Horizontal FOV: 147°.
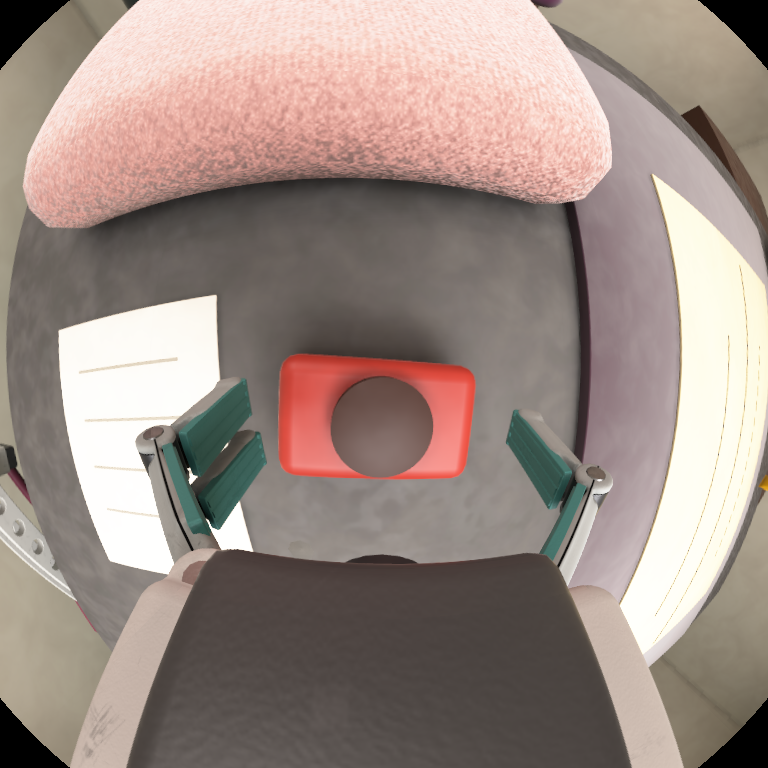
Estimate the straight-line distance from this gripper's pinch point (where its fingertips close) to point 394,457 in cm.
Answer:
4.4

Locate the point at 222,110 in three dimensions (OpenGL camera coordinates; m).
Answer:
(-0.093, 0.158, -0.102)

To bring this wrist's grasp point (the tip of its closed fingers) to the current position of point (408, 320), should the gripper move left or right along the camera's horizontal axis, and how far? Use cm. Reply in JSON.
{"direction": "right", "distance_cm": 2.1}

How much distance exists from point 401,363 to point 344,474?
79 millimetres

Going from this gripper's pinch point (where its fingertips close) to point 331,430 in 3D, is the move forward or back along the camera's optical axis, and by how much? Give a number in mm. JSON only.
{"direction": "forward", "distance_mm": 34}

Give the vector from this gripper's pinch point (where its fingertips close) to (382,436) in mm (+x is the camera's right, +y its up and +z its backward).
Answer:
(0, -11, -35)

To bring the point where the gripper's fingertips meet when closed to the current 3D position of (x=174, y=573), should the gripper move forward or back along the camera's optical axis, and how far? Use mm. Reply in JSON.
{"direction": "back", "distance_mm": 96}

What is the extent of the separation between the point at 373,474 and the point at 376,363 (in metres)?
0.07

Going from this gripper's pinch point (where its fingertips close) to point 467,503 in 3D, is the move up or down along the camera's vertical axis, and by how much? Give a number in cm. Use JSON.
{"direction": "down", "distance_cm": 9.5}

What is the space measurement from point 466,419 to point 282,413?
0.385 ft

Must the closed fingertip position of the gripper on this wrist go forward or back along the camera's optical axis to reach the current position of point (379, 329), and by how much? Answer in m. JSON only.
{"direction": "forward", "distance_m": 0.104}

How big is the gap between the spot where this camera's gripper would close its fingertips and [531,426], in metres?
0.07

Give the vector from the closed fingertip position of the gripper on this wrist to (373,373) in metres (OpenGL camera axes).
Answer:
(-0.005, 0.025, -0.048)

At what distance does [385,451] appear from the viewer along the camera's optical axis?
167 millimetres

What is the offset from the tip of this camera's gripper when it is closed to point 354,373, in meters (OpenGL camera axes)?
(-0.017, 0.025, -0.046)

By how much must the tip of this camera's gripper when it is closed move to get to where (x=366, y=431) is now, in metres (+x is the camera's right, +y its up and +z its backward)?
(-0.009, -0.008, -0.033)

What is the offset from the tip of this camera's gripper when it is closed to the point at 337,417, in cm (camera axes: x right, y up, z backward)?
(-2.5, 0.0, -3.3)

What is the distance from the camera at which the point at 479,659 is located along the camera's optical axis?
0.01 metres

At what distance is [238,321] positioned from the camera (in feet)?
0.72

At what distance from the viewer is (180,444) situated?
8.4cm
